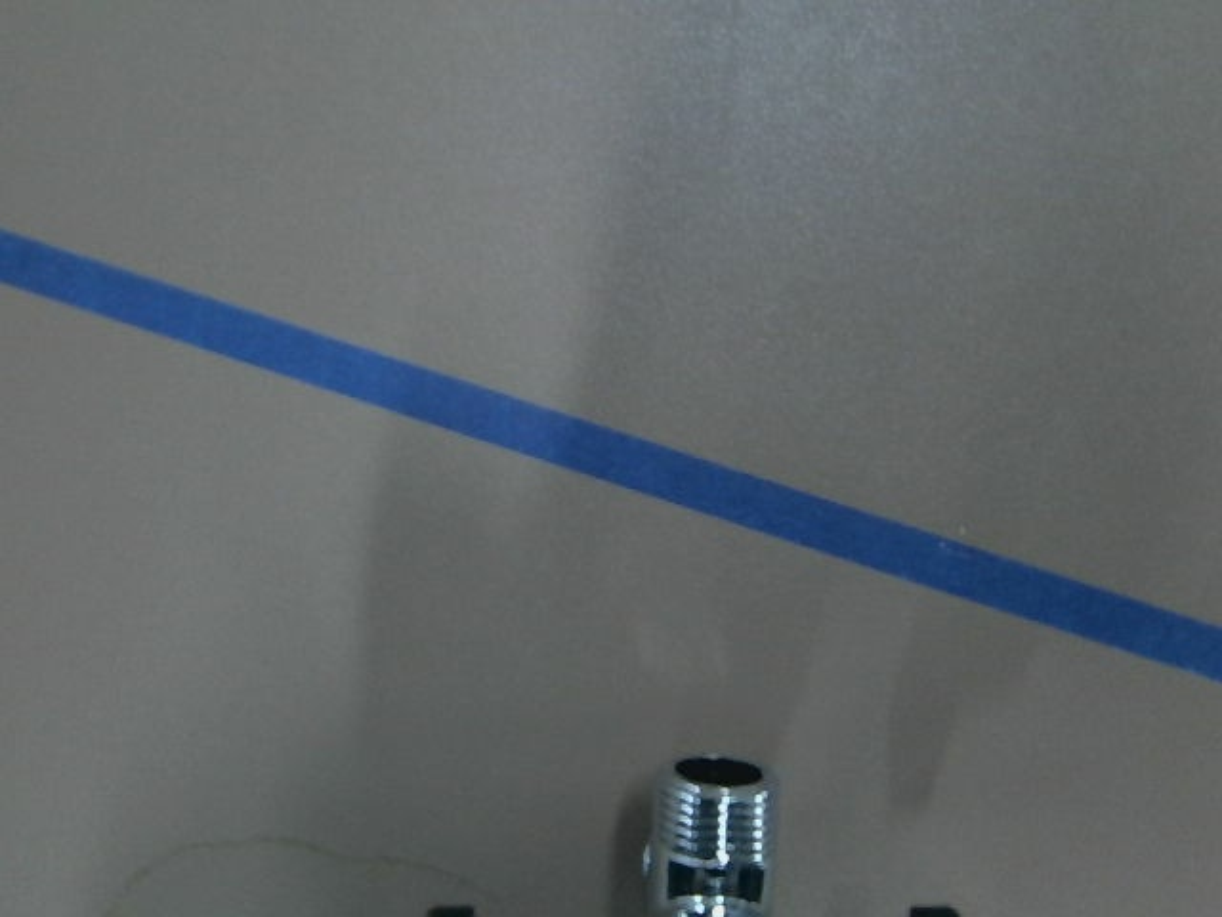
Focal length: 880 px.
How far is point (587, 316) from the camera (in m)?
0.168
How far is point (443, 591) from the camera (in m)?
0.171
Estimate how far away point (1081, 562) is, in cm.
16.7
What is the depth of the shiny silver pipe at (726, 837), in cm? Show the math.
Actual size: about 1.9 cm
Edge pixels: (650, 835), (772, 839)
Apparent size = sqrt((772 - 650)^2 + (839 - 835)^2) = 122 px
Depth = focal length * actual size / apparent size = 880 * 1.9 / 122 = 13.7 cm
